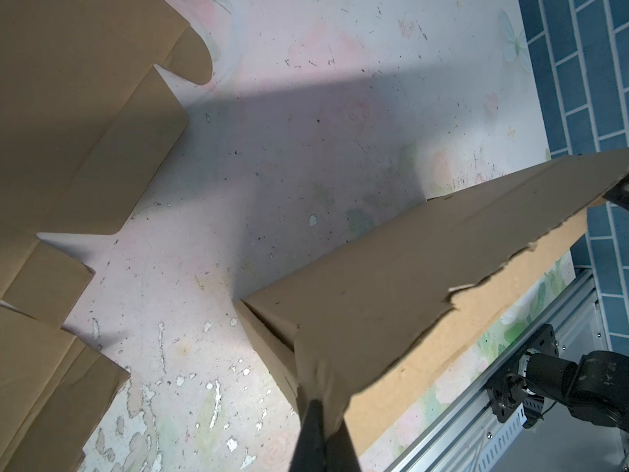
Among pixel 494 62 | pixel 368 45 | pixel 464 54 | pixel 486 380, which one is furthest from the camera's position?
pixel 494 62

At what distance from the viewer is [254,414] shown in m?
0.253

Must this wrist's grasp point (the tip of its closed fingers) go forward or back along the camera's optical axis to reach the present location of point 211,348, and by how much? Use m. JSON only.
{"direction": "forward", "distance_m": 0.154}

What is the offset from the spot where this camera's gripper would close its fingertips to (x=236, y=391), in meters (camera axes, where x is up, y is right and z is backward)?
(-0.083, -0.077, -0.159)

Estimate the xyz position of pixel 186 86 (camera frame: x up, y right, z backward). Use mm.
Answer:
(127, -117, -257)

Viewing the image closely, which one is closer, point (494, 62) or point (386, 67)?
point (386, 67)

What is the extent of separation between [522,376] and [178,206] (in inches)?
21.88

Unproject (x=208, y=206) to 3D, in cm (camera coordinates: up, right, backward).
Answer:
(2.4, -10.0, -25.4)

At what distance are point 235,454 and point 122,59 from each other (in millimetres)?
344

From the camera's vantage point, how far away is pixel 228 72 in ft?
0.900

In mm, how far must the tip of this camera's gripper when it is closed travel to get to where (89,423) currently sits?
191

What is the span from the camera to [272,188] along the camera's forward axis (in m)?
0.282

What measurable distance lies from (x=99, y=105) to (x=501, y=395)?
0.605m

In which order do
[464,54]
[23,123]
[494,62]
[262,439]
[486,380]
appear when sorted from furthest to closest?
[494,62] → [464,54] → [486,380] → [262,439] → [23,123]

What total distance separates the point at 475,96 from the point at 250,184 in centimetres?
40.0

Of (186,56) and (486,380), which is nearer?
(186,56)

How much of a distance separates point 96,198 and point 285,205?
6.22 inches

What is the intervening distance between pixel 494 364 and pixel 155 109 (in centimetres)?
55.8

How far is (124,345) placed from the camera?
0.714 feet

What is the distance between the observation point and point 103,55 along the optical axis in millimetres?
231

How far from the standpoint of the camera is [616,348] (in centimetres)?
57.1

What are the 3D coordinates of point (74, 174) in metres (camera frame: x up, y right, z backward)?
(0.044, -0.187, -0.215)

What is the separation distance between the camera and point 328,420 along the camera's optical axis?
7.6 centimetres

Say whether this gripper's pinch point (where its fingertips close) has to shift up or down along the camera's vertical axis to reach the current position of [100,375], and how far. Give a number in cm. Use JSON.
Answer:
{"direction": "down", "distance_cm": 3.7}

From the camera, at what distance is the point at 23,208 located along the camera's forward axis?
0.660 feet

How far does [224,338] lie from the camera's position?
0.249 meters
